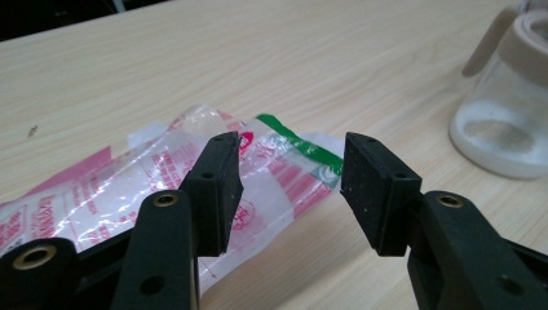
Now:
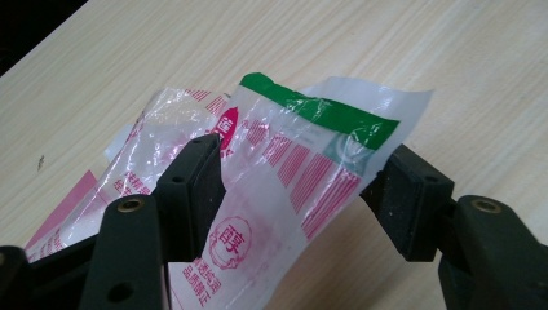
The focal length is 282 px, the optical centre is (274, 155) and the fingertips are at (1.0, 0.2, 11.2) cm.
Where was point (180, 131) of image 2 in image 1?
[207, 136]
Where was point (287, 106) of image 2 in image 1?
[289, 141]
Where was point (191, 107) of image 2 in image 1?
[218, 123]
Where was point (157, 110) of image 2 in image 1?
[194, 117]
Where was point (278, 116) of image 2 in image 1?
[282, 146]
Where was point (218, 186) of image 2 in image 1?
[237, 184]
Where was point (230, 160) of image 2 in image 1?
[242, 165]
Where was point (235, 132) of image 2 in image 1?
[249, 148]
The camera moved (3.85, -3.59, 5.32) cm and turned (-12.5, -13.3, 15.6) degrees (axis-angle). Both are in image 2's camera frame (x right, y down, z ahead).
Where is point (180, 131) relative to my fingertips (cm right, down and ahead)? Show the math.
Same point in image 1: (207, 136)
Lens distortion: small
Corrected for the turn = (207, 136) rotated by (12.5, 13.3, -15.6) degrees = (261, 85)
Disparity in x = 261 − 180 = 81 px
Pixels from centre = 261 − 274 = -13 px
Depth = (focal length × move right − pixels from centre × move ahead) ÷ disparity = (282 × 3.85 − (-13) × 5.32) ÷ 81 = (1085.7 − (-69.16)) ÷ 81 = 1154.86 ÷ 81 = 14.3 cm
Right of the camera = (x − centre x) × depth ÷ focal length = (180 − 274) × 14.3 ÷ 282 = -4.8 cm
Down from the camera = (y − centre y) × depth ÷ focal length = (131 − 155) × 14.3 ÷ 282 = -1.2 cm
From the fingertips = (right, down, depth) − fingertips = (-4.8, -1.2, 14.3) − (1.0, 0.2, 11.2) = (-5.8, -1.4, 3.1) cm
Would the fingertips close on that exact spot? no
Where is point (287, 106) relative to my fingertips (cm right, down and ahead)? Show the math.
Same point in image 1: (289, 141)
Lens distortion: small
Corrected for the turn = (289, 141) rotated by (12.5, 13.3, -15.6) degrees = (344, 63)
Disparity in x = 344 − 287 = 57 px
Pixels from centre = 344 − 274 = 70 px
Depth = (focal length × move right − pixels from centre × move ahead) ÷ disparity = (282 × 3.85 − 70 × 5.32) ÷ 57 = (1085.7 − 372.4) ÷ 57 = 713.3 ÷ 57 = 12.5 cm
Right of the camera = (x − centre x) × depth ÷ focal length = (287 − 274) × 12.5 ÷ 282 = 0.6 cm
Down from the camera = (y − centre y) × depth ÷ focal length = (106 − 155) × 12.5 ÷ 282 = -2.2 cm
From the fingertips = (right, down, depth) − fingertips = (0.6, -2.2, 12.5) − (1.0, 0.2, 11.2) = (-0.4, -2.4, 1.3) cm
Would the fingertips close on that exact spot? no
